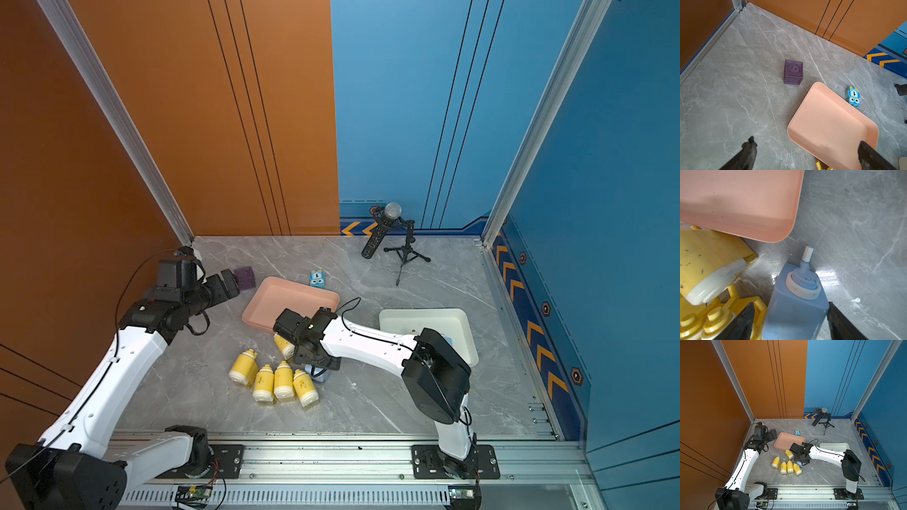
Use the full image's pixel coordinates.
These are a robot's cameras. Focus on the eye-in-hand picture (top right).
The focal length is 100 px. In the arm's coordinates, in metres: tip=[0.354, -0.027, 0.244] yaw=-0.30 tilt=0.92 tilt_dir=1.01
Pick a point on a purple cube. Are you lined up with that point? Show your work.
Purple cube: pixel (793, 71)
Where the gripper would land, going straight down: (783, 140)
Gap right in the image ≈ 0.009 m
Gap up in the image ≈ 0.175 m
Image right, in the arm's axes = (cos(yaw), sin(yaw)) = (cos(-0.30), sin(-0.30)) = (0.955, -0.296)
Image up, in the arm's axes = (-sin(yaw), cos(yaw)) = (0.296, 0.955)
Move = gap right × image right + gap up × image up = 0.009 × (0.955, -0.296) + 0.175 × (0.296, 0.955) = (0.060, 0.164) m
Target = tip + move = (0.354, -0.027) + (0.060, 0.164) = (0.414, 0.137) m
Distance to move = √(0.060² + 0.164²) = 0.175 m
Lined up (within 0.02 m)? 0.175 ≥ 0.02, so no
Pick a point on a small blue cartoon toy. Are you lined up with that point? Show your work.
Small blue cartoon toy: pixel (853, 96)
Where the gripper would land, going straight down: (783, 140)
Gap right in the image ≈ 0.245 m
Gap up in the image ≈ 0.136 m
Image right, in the arm's axes = (cos(yaw), sin(yaw)) = (cos(-0.30), sin(-0.30)) = (0.955, -0.296)
Image up, in the arm's axes = (-sin(yaw), cos(yaw)) = (0.296, 0.955)
Move = gap right × image right + gap up × image up = 0.245 × (0.955, -0.296) + 0.136 × (0.296, 0.955) = (0.274, 0.057) m
Target = tip + move = (0.354, -0.027) + (0.274, 0.057) = (0.628, 0.030) m
Distance to move = √(0.274² + 0.057²) = 0.280 m
Lined up (within 0.02 m)? 0.280 ≥ 0.02, so no
